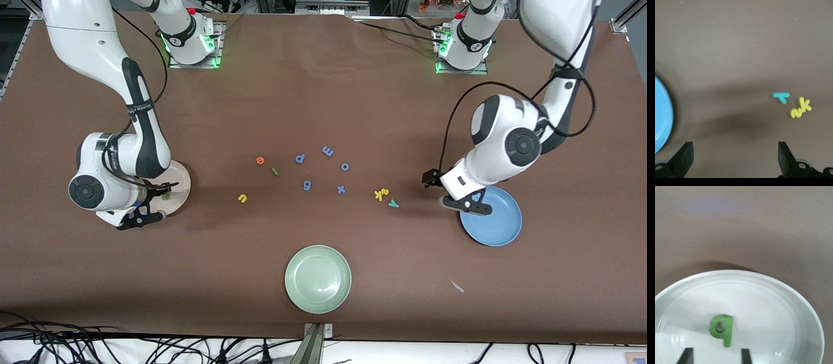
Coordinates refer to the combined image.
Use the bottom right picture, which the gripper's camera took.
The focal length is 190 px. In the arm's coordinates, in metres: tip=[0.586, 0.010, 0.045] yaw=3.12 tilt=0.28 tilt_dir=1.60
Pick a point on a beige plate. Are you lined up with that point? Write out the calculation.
Beige plate: at (786, 315)
Spot straight below the gripper: (719, 337)
Gap right in the image ≈ 0.071 m
Gap up in the image ≈ 0.022 m
Image right, in the arm's axes = (cos(yaw), sin(yaw)) = (cos(3.12), sin(3.12)) = (-1.000, 0.022)
Image up, in the arm's axes = (-sin(yaw), cos(yaw)) = (-0.022, -1.000)
Move = gap right * image right + gap up * image up = 0.071 * (-1.000, 0.022) + 0.022 * (-0.022, -1.000) = (-0.071, -0.020) m
Goal = tip + move = (0.586, 0.010) + (-0.071, -0.020) = (0.515, -0.010) m
Distance to move = sqrt((-0.071)^2 + (-0.020)^2) = 0.074 m
Lined up (within 0.02 m)? 0.074 >= 0.02, so no
